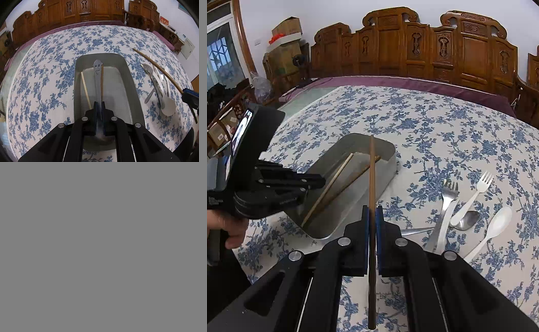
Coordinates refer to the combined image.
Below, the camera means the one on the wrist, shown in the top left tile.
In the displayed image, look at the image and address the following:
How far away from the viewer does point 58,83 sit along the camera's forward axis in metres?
0.204

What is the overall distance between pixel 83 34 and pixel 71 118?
40.8 centimetres

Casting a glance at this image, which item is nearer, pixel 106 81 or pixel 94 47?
pixel 106 81

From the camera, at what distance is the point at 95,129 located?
6.9 centimetres

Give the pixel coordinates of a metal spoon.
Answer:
[97, 74]

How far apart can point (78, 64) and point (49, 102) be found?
0.131 metres

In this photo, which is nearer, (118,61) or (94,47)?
(118,61)

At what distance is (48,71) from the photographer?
0.741 feet

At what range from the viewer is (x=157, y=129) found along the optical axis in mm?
141

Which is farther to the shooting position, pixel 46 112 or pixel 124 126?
pixel 46 112

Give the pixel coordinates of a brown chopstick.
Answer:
[102, 80]

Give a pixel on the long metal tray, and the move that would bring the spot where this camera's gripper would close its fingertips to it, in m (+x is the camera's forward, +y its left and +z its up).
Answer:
(112, 87), offset (0.069, -0.034, 0.028)

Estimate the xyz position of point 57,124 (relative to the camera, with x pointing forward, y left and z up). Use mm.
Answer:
(150, 103, -97)

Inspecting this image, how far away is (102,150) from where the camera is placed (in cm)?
12.4

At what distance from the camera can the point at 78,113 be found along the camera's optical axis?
139 millimetres

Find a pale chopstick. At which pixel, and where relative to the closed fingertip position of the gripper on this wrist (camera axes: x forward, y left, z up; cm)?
(86, 89), offset (6.4, 3.4, 2.2)

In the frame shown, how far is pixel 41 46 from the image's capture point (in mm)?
326

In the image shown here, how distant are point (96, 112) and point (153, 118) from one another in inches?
6.98

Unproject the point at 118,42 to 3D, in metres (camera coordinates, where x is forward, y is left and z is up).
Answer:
(0.313, -0.088, 0.198)

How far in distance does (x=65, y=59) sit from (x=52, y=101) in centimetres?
15.7

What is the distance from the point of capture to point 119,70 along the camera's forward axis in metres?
0.225
